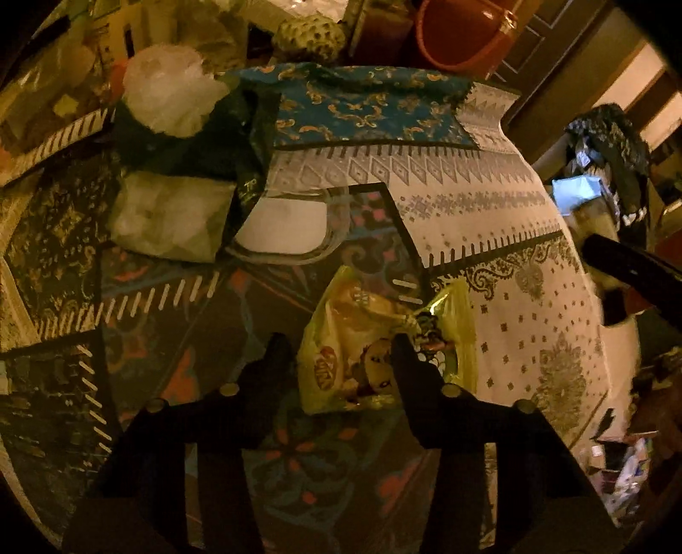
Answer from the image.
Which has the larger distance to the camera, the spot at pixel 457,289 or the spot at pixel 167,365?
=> spot at pixel 457,289
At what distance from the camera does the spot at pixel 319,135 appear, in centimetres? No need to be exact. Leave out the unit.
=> 18
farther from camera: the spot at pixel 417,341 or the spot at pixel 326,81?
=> spot at pixel 326,81
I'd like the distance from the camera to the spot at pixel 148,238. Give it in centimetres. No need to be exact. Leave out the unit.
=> 11
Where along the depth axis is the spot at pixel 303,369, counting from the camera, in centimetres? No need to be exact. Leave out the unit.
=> 11
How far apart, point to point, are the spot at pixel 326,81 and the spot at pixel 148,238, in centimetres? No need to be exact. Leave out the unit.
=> 19
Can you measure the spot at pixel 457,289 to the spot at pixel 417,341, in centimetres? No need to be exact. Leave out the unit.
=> 4
